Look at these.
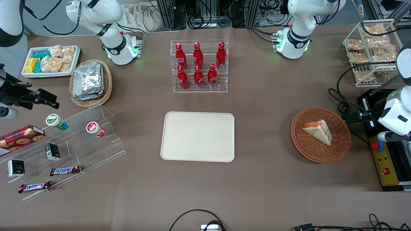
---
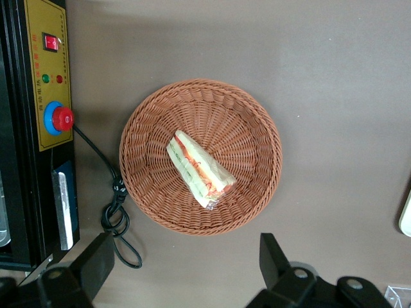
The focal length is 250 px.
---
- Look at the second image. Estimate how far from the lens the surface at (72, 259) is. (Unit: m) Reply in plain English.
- By my estimate, the surface at (72, 259) is 0.587 m from the camera.
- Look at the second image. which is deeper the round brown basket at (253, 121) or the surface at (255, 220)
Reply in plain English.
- Between the round brown basket at (253, 121) and the surface at (255, 220), the one lying at greater depth is the surface at (255, 220).
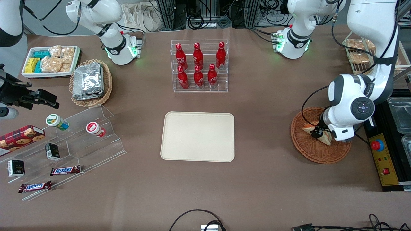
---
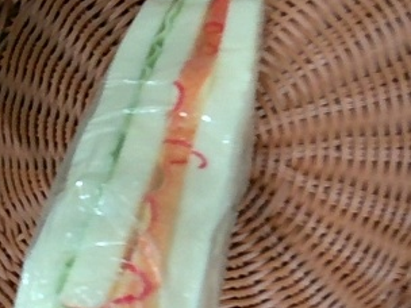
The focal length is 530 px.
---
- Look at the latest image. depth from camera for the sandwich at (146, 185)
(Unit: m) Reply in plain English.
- The camera sees the sandwich at (146, 185) at a depth of 0.153 m.
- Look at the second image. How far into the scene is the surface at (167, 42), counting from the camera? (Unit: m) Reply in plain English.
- In camera coordinates, the surface at (167, 42) has a depth of 0.447 m.
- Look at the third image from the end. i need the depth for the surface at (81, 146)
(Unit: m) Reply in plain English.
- Seen from the camera, the surface at (81, 146) lies at a depth of 0.506 m.
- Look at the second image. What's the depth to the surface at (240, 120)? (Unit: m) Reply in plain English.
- The depth of the surface at (240, 120) is 0.474 m.
